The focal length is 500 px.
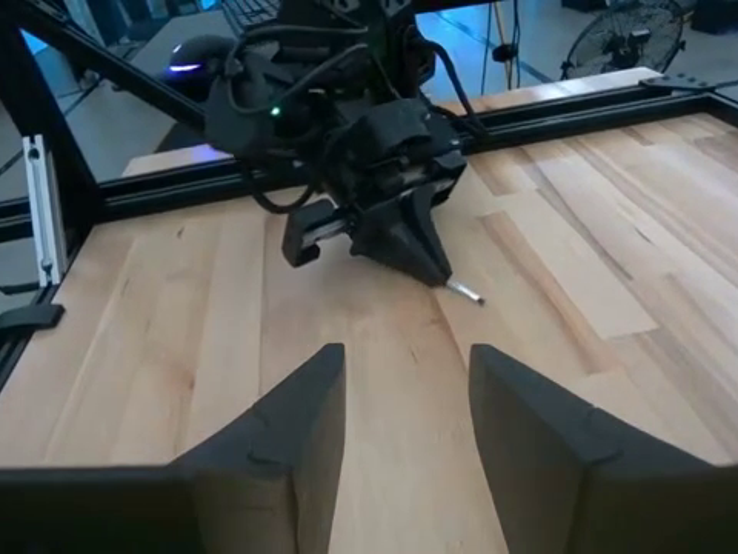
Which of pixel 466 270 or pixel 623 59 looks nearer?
pixel 466 270

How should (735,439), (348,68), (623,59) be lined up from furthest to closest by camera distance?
(623,59)
(348,68)
(735,439)

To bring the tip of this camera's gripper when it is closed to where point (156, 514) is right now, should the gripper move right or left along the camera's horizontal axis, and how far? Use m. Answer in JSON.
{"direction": "left", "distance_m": 0.025}

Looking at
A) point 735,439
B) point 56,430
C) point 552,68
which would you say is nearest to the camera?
point 735,439

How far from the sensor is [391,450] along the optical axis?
28.4 cm

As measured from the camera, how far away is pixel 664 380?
0.298 metres

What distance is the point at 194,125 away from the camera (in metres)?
0.509

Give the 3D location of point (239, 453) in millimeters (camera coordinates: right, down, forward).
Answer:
(-16, 21, 60)

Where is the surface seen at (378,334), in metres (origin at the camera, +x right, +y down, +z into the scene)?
(0.007, 0.041, 0.359)

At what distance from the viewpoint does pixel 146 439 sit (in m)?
0.311

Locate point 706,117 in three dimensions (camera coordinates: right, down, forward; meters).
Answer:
(0.388, -0.183, 0.574)

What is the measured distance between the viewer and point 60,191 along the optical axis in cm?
50.9

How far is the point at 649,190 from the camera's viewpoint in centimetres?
46.6

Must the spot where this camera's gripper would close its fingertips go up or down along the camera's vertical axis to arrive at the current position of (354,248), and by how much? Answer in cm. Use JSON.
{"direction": "up", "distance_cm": 4.3}

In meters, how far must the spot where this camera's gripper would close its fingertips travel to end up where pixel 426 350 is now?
0.236

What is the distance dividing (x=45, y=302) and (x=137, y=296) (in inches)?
3.55

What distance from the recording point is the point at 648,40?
231.7cm

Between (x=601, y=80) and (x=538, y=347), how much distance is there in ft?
1.651

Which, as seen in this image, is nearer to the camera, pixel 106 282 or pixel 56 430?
pixel 56 430

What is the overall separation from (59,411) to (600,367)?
0.360 metres

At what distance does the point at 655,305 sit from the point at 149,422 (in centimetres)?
35.1

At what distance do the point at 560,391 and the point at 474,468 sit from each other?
0.679 feet

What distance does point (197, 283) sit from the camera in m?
0.436

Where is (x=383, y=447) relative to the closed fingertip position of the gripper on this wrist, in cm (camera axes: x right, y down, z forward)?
(-0.1, 7.9, 17.8)

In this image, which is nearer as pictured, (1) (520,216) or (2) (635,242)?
(2) (635,242)

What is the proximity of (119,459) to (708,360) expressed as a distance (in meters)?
0.366

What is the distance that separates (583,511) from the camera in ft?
0.206
